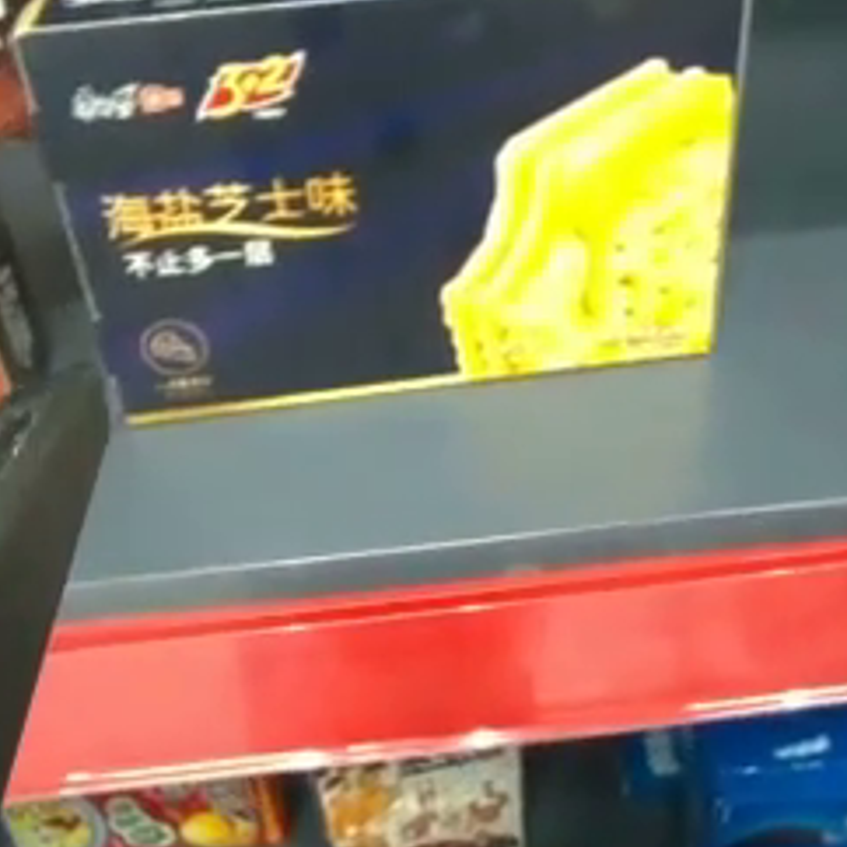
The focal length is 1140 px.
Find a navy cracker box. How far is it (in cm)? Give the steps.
Pixel: (383, 148)
Endpoints: (64, 208), (732, 136)
Apparent span = sqrt((732 - 64)^2 + (208 - 136)^2) = 672 px
Actual span: about 15.4 cm
Distance from the camera = focal length * actual span / apparent span = 1140 * 15.4 / 672 = 26.1 cm
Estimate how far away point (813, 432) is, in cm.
28.0
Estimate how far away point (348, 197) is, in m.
0.264
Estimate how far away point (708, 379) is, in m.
0.299
